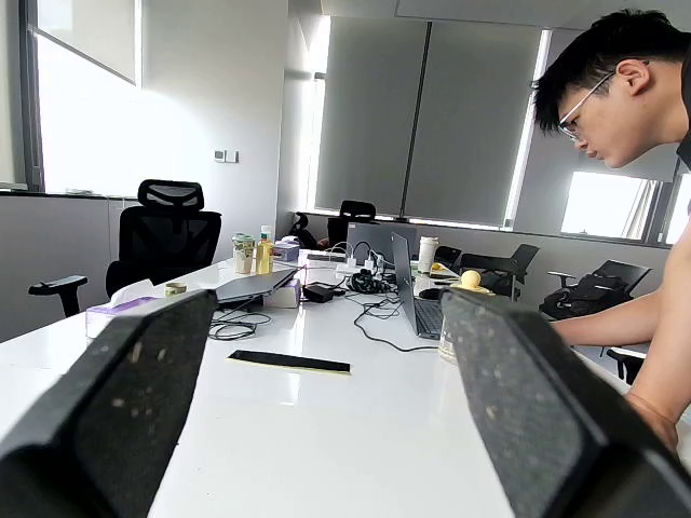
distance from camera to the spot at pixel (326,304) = 95.6 cm
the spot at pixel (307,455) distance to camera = 37.9 cm
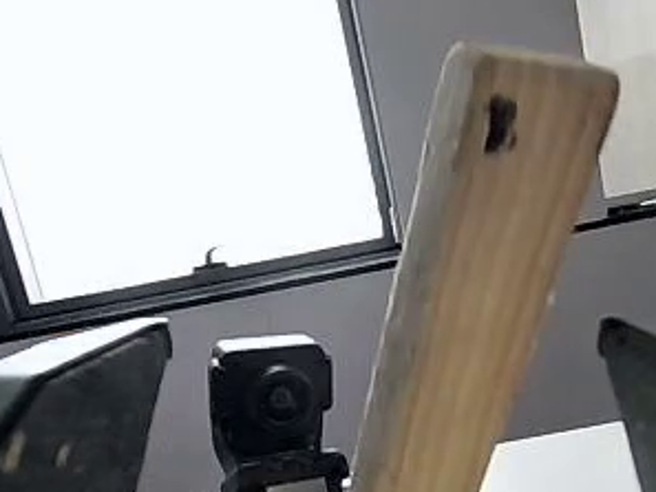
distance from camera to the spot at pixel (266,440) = 29.0 cm
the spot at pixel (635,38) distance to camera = 150.2 cm
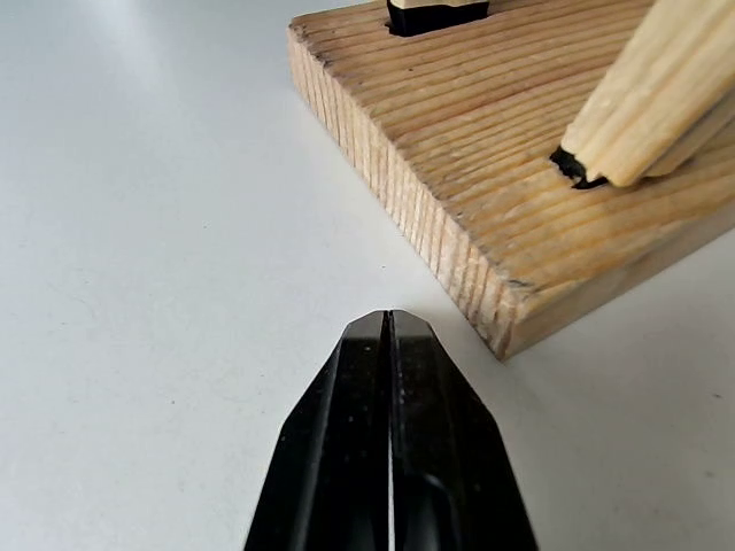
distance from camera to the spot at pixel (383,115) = 11.6 cm
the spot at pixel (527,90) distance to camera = 12.5 cm
